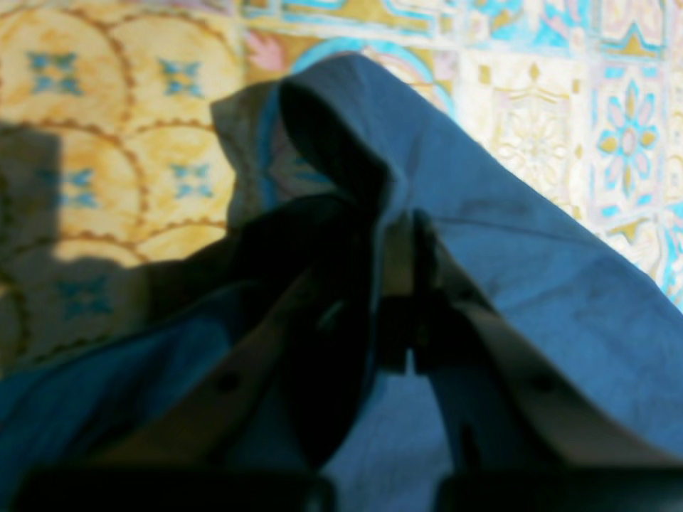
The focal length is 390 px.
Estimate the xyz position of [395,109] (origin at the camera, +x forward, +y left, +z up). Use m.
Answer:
(0.135, -0.020, 0.052)

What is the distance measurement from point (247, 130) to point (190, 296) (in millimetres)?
53

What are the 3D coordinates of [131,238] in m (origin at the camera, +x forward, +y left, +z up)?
(0.115, 0.057, 0.005)

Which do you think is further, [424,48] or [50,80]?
[424,48]

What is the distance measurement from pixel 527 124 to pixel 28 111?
180 mm

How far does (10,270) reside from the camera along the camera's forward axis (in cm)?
10.5

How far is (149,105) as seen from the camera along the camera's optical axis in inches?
4.49

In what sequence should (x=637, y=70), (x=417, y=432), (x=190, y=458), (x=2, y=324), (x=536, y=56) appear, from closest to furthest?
(x=190, y=458) → (x=2, y=324) → (x=417, y=432) → (x=536, y=56) → (x=637, y=70)

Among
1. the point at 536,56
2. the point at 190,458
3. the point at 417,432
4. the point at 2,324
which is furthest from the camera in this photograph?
the point at 536,56

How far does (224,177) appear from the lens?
0.403 ft

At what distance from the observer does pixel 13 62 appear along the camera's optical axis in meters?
0.103

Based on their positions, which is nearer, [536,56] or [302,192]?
[302,192]

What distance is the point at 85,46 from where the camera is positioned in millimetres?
108

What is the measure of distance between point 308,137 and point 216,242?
43 mm

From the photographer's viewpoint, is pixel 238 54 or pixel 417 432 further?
pixel 417 432

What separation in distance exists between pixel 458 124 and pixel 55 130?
5.17 inches

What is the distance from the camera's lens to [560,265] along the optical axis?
0.176m

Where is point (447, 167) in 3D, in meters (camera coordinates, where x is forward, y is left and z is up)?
(0.146, -0.041, 0.034)

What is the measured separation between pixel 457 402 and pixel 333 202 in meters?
0.072

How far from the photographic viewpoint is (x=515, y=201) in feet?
0.526

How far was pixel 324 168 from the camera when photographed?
0.409ft

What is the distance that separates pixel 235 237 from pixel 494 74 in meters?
0.130

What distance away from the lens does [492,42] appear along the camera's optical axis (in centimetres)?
16.1
